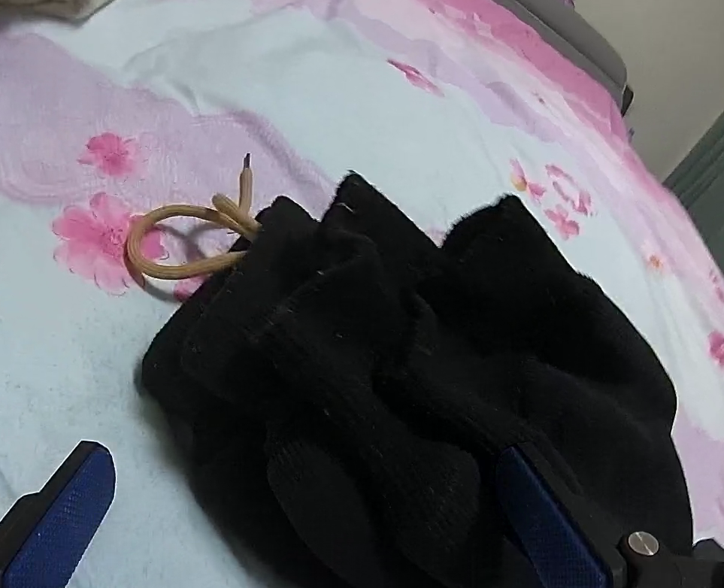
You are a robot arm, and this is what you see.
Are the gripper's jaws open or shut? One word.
Open

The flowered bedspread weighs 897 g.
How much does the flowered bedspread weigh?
The flowered bedspread weighs 897 g.

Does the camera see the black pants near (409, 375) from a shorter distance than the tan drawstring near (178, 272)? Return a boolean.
True

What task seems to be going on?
The gripper seems to be about to grasp a crumpled black cloth item lying on a bed.

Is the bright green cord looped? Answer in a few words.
It's looped, but tan, not green.

